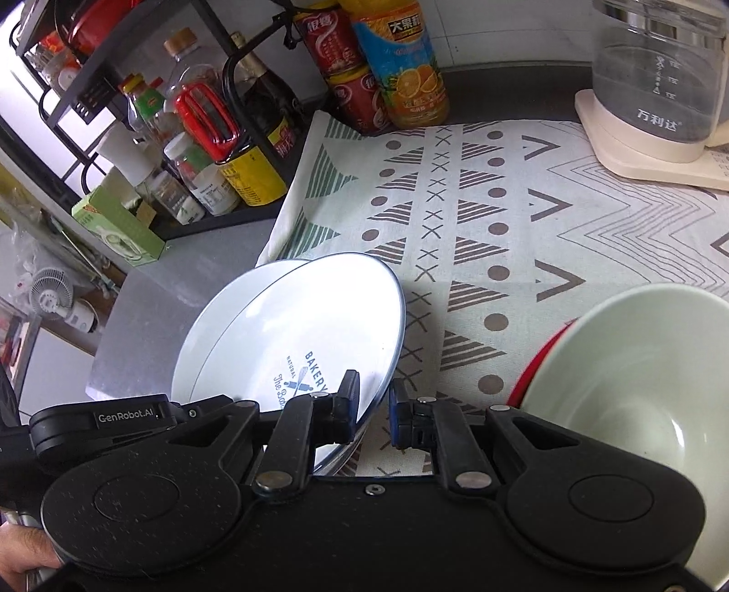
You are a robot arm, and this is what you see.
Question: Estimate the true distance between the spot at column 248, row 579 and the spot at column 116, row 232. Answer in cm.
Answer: 56.6

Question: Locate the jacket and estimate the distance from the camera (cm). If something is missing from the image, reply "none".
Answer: none

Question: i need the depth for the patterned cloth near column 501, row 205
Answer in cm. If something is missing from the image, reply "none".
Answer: 29.2

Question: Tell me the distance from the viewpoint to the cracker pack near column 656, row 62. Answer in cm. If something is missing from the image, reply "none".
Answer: none

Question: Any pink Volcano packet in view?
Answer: No

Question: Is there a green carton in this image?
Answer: Yes

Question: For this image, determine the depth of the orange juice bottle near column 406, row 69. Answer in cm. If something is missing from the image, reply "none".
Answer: 31.3

